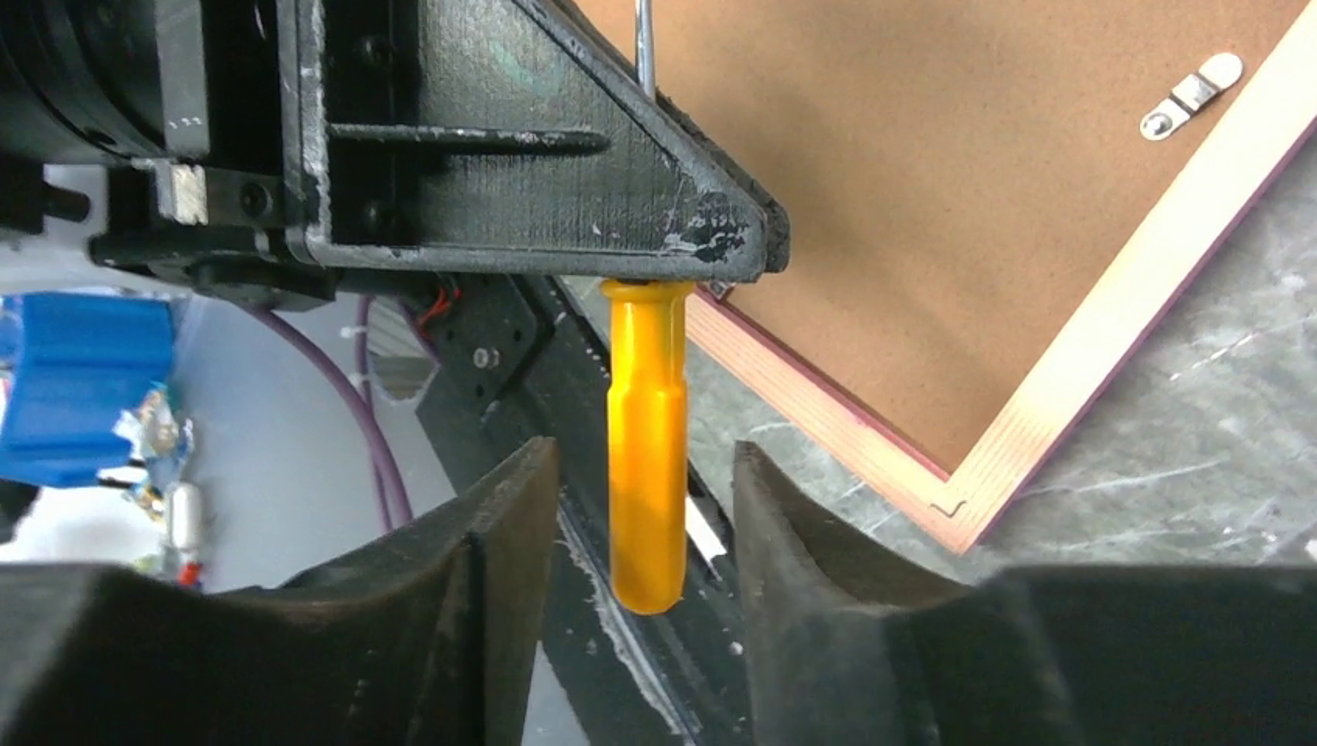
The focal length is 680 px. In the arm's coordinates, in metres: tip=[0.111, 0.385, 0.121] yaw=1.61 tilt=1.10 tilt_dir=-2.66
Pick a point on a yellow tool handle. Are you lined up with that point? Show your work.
Yellow tool handle: pixel (646, 392)
Where the gripper would land, going straight down: (830, 442)
Offset right in the image: about 0.014 m (measured parallel to the ground, though from here the point appears left of the landing spot)
Offset up in the image: about 0.013 m
Image right, in the arm's axes = (cos(yaw), sin(yaw)) = (cos(1.61), sin(1.61)) = (-0.039, 0.999)
Image up, in the arm's axes = (-sin(yaw), cos(yaw)) = (-0.999, -0.039)
Move = offset right * image right + offset up * image up = 0.014 * (-0.039, 0.999) + 0.013 * (-0.999, -0.039) = (-0.014, 0.013) m
Target = tip + move = (0.111, 0.385) + (-0.014, 0.013) = (0.097, 0.398) m
Distance to move = sqrt((-0.014)^2 + 0.013^2) = 0.019 m
Lined up (within 0.02 m)? 0.019 < 0.02, so yes
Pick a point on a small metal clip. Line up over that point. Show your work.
Small metal clip: pixel (1218, 73)
Where the gripper would land, going straight down: (830, 442)
Offset right in the image: about 0.102 m
Offset up in the image: about 0.091 m
Image right, in the arm's axes = (cos(yaw), sin(yaw)) = (cos(1.61), sin(1.61)) = (-0.039, 0.999)
Image up, in the arm's axes = (-sin(yaw), cos(yaw)) = (-0.999, -0.039)
Move = offset right * image right + offset up * image up = 0.102 * (-0.039, 0.999) + 0.091 * (-0.999, -0.039) = (-0.095, 0.098) m
Target = tip + move = (0.111, 0.385) + (-0.095, 0.098) = (0.016, 0.483) m
Distance to move = sqrt((-0.095)^2 + 0.098^2) = 0.136 m
Lined up before moving (within 0.02 m)? 0.136 >= 0.02, so no
